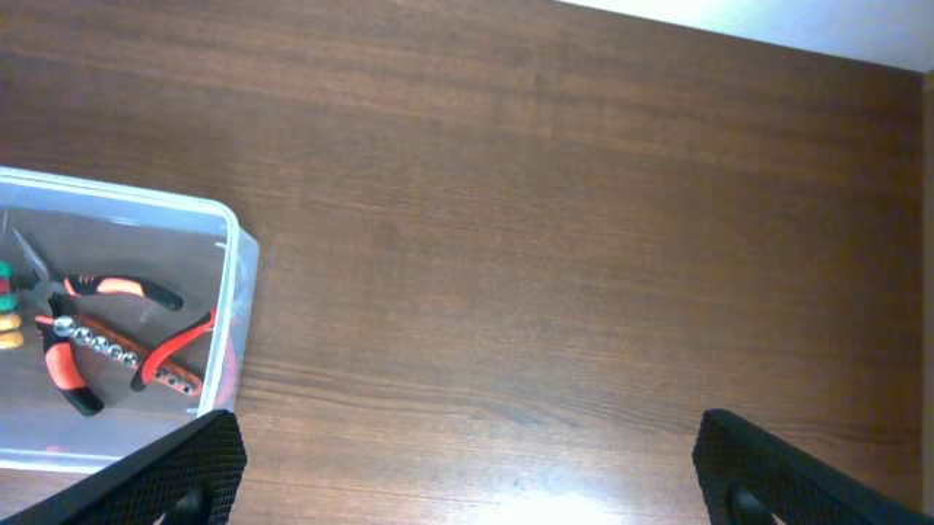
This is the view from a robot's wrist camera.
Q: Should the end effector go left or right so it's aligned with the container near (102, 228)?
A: left
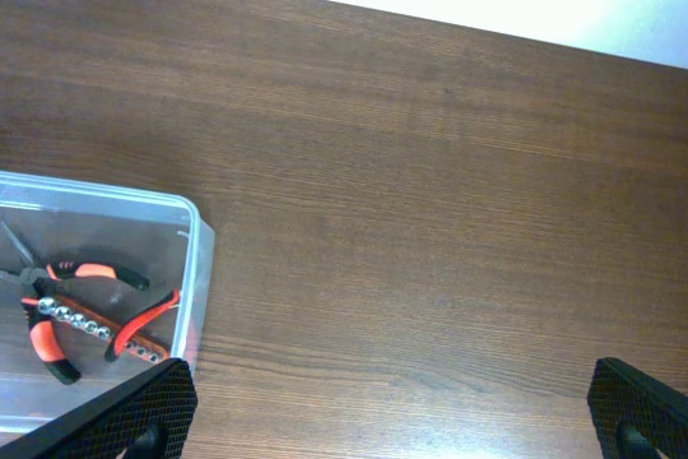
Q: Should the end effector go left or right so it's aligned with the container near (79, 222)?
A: left
